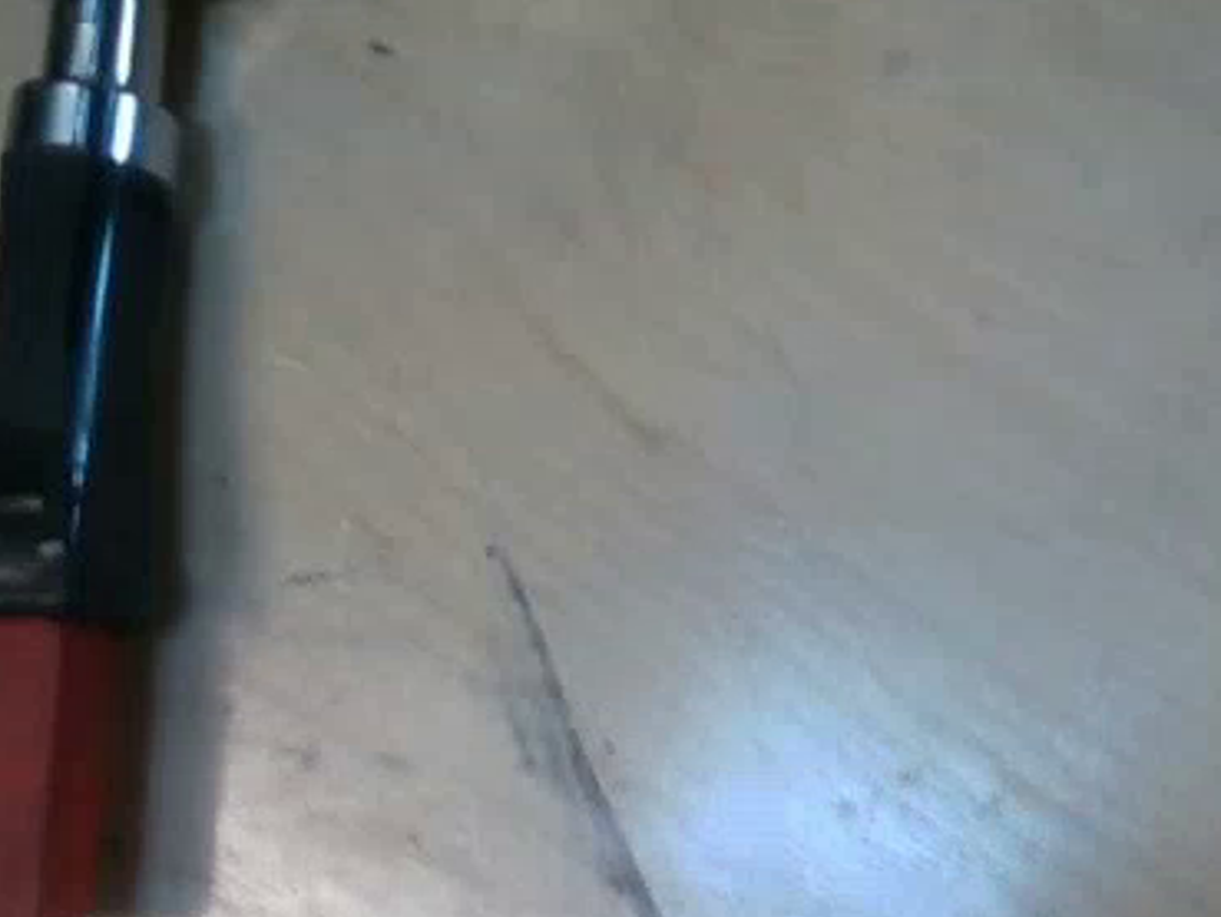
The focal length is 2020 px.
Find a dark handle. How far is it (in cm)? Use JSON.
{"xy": [47, 524], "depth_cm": 30.8}
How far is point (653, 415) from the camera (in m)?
0.32
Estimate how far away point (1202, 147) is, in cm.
30.7
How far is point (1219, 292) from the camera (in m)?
0.30
